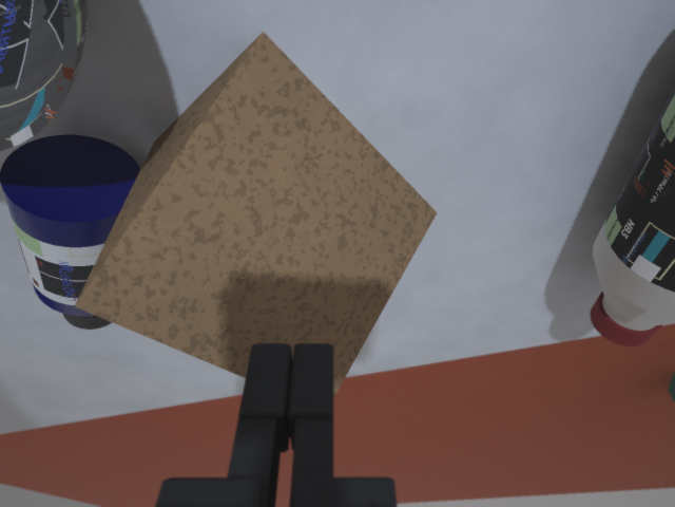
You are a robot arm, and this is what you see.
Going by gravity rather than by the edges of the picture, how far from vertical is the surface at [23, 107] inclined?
15 deg
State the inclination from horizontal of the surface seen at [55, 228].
4 deg
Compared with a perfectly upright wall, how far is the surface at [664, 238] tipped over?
34 deg
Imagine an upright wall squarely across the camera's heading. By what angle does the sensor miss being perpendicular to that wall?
50 deg
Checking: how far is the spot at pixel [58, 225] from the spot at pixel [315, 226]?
9.3 centimetres
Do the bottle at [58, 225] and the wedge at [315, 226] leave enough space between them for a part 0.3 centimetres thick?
Yes
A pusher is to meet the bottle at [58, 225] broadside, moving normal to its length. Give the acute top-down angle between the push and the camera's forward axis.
70 deg
